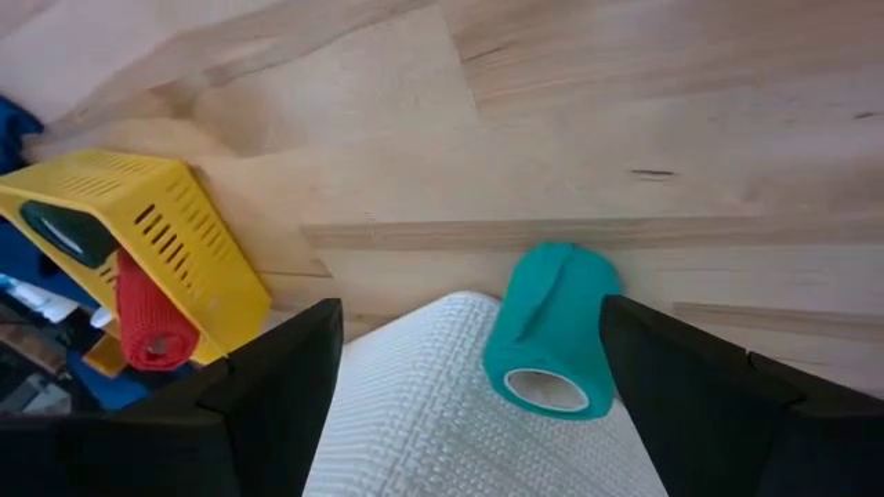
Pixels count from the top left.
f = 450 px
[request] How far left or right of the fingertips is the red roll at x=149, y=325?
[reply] 169 millimetres left
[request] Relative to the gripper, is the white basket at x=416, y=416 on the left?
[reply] yep
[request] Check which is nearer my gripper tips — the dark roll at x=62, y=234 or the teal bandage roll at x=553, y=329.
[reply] the teal bandage roll
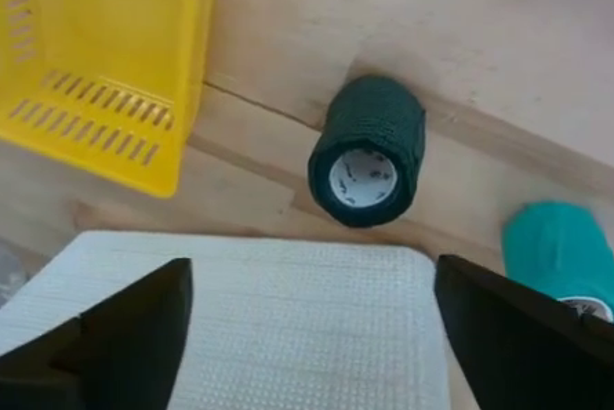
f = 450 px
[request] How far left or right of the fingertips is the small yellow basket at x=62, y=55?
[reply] 128 millimetres left
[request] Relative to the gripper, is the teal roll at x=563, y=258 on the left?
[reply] nope
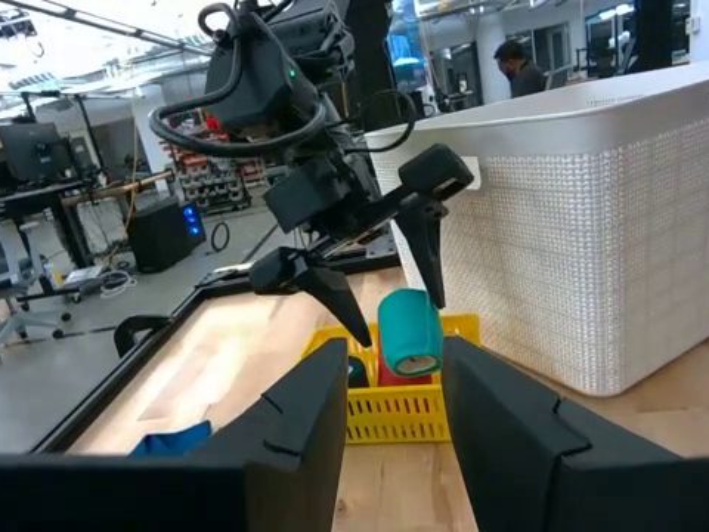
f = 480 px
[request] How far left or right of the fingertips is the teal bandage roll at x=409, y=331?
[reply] 30 millimetres right
